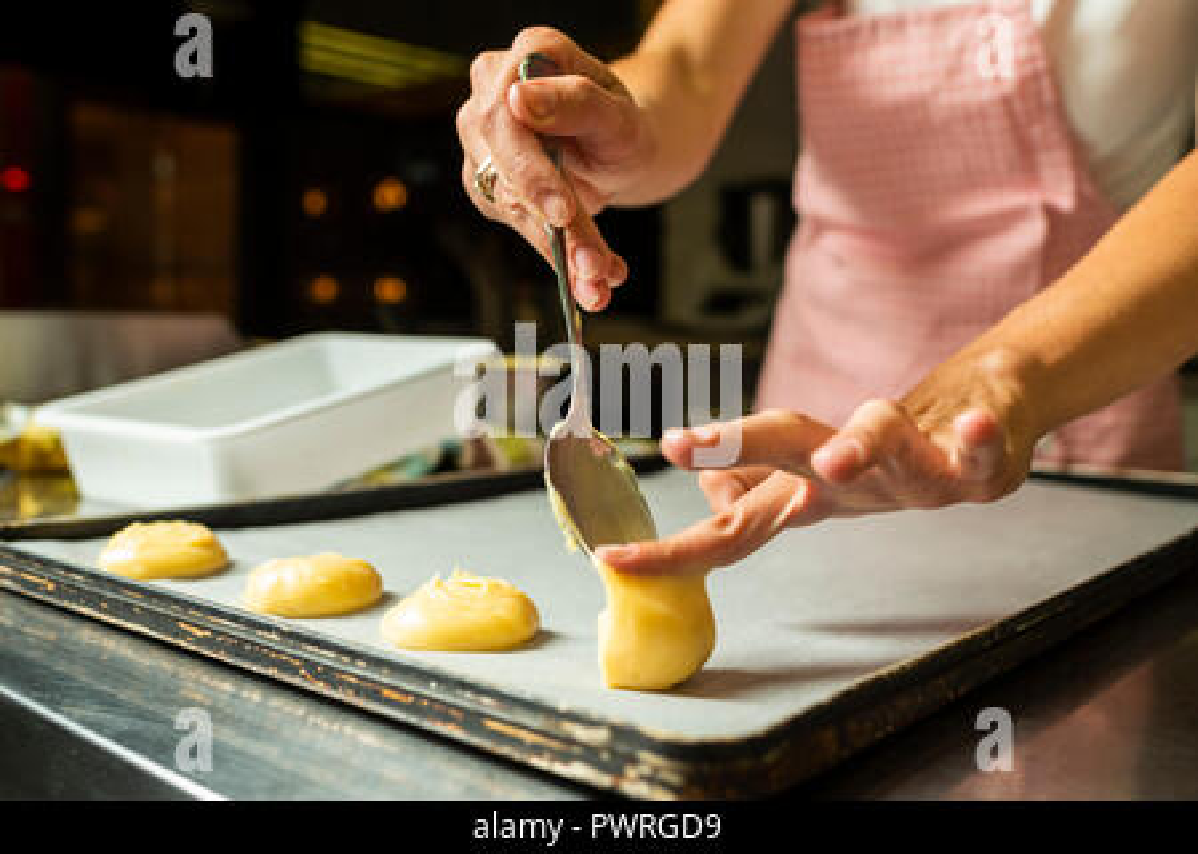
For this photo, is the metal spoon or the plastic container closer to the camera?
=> The metal spoon.
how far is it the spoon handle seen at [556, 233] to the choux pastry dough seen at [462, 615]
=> 14.3 centimeters.
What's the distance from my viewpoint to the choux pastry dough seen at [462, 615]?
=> 59.4 centimeters.
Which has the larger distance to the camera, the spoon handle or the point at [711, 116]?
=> The point at [711, 116].
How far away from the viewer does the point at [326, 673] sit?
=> 54.2 centimeters.
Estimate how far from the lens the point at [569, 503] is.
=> 61.6 centimeters.
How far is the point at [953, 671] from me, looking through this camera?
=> 54.3 centimeters.
